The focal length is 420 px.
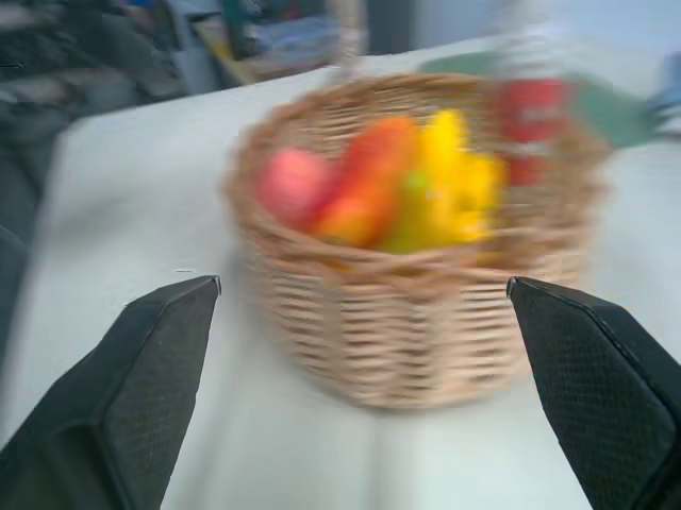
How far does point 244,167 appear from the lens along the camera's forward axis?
0.751 ft

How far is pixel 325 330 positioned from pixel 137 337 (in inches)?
4.82

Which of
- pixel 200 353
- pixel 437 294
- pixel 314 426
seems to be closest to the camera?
pixel 200 353

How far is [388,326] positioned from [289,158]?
0.441 feet

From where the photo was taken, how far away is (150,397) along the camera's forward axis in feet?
0.21

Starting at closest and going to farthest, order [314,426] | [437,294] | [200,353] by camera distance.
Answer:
1. [200,353]
2. [437,294]
3. [314,426]

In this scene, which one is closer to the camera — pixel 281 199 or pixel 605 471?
pixel 605 471

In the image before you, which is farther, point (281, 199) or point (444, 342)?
point (281, 199)

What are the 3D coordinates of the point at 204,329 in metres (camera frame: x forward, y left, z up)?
(0.093, 0.029, -0.017)

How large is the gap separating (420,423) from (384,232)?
0.10 m

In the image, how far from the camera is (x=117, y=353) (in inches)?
2.47

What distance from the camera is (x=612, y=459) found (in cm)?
6.5

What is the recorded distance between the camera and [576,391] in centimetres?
7.4

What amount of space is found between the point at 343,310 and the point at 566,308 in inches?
3.83

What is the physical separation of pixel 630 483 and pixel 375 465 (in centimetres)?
14.5

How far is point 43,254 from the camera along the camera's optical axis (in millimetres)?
353

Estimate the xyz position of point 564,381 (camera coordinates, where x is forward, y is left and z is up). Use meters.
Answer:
(0.078, -0.043, -0.024)

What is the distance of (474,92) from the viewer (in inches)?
11.34

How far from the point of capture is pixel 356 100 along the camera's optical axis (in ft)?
0.99

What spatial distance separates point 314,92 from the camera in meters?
0.29

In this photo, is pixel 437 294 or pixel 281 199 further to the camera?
pixel 281 199

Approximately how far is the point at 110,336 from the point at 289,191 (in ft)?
0.60

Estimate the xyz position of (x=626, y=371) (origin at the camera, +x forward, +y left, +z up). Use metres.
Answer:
(0.063, -0.044, -0.018)
